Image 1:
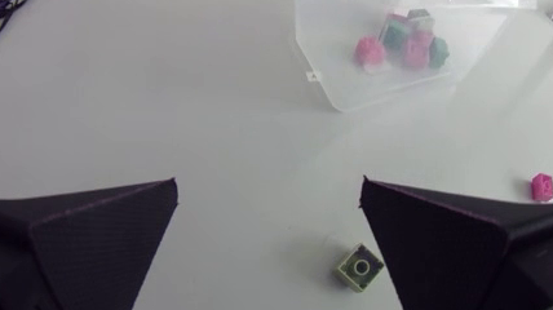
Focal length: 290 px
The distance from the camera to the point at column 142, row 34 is 0.365 metres.
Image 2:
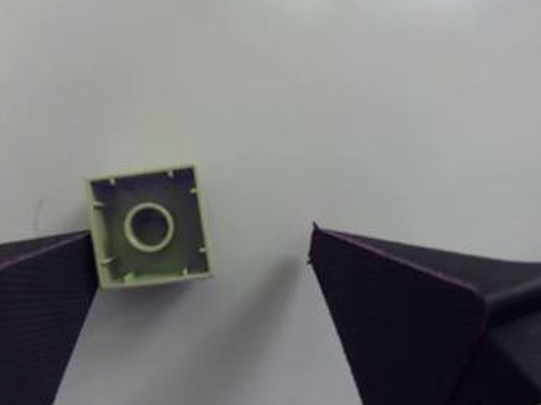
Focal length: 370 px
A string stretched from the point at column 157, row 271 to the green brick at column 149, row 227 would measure 0.014 metres.
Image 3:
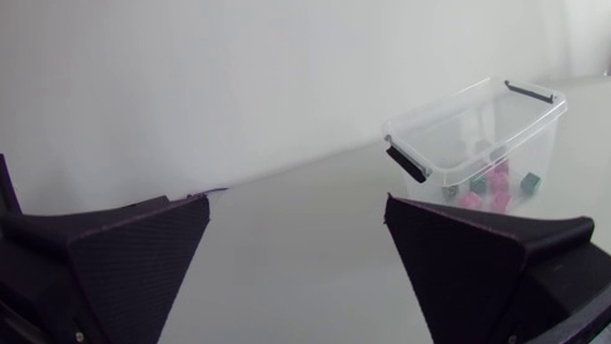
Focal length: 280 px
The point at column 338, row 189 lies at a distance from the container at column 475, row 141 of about 0.319 metres.
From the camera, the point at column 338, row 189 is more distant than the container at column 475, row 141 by 0.183 metres.
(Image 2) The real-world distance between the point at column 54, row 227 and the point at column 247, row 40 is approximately 0.098 metres.
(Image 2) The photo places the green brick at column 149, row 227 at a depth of 0.111 metres.
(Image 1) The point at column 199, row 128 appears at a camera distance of 0.304 metres.
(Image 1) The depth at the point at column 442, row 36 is 0.240 metres.
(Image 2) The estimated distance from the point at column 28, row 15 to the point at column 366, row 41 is 0.139 metres.
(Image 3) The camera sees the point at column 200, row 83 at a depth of 0.678 metres.
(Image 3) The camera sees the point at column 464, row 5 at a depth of 0.569 metres.
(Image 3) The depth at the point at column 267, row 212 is 0.658 metres.
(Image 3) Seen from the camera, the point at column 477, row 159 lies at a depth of 0.275 metres.
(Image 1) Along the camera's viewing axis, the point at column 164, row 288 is 0.229 metres out.
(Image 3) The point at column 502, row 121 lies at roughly 0.438 metres from the camera.
